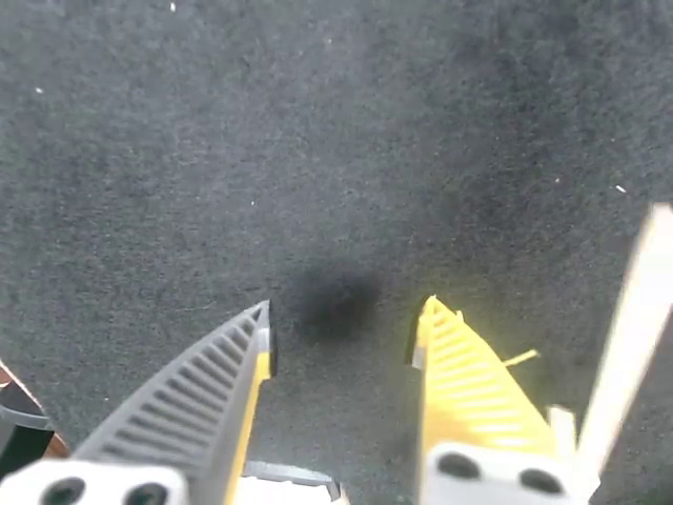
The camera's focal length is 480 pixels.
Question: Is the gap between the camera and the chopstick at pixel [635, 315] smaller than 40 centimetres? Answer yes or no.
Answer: yes

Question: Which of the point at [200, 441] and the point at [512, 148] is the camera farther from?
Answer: the point at [512, 148]

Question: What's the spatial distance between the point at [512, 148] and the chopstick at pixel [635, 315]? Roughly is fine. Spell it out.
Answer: eight centimetres

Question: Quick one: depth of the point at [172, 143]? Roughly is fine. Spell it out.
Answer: twelve centimetres

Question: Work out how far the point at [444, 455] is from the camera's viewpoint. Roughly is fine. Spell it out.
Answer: eight centimetres

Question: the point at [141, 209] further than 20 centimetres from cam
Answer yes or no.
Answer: no

